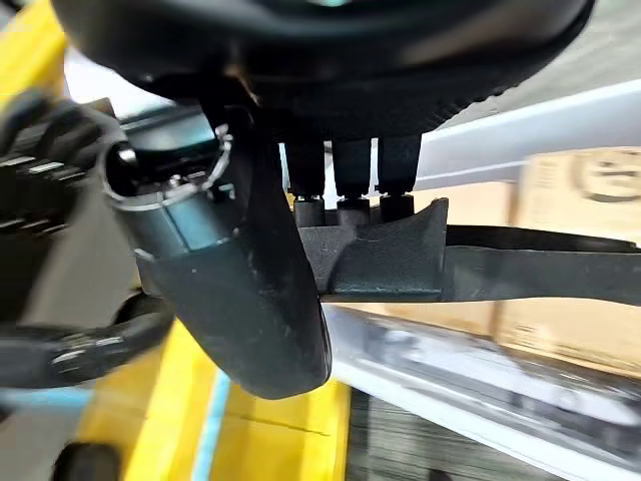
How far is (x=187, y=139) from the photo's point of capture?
0.201 ft

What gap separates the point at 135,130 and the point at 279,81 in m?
0.03

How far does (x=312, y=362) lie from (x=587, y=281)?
0.362 ft

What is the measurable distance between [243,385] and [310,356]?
23 millimetres

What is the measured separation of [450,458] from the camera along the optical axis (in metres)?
0.68

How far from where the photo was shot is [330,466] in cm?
66.3

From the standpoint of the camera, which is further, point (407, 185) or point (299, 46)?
point (407, 185)

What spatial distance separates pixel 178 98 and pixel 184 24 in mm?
12

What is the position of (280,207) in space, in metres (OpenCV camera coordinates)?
(-0.010, -0.010, 0.076)

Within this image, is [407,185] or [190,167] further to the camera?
[407,185]

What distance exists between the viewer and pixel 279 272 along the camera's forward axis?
7.6cm

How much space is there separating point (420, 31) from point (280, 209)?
0.149ft

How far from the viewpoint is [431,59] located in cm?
5.7

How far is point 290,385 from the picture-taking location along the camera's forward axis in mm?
96

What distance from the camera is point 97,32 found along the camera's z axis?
0.05 m

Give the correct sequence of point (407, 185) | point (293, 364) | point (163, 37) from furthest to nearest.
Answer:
1. point (407, 185)
2. point (293, 364)
3. point (163, 37)

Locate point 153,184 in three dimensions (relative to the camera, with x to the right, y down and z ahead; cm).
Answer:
(-3.5, -1.4, 6.4)

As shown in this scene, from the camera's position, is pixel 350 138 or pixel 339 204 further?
pixel 339 204

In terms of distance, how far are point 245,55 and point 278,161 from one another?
28 millimetres

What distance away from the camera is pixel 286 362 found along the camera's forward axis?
90mm

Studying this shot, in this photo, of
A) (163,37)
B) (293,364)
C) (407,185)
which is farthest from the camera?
(407,185)

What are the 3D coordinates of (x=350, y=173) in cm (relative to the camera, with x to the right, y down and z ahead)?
(1.2, -2.9, 11.7)

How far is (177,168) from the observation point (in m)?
0.06
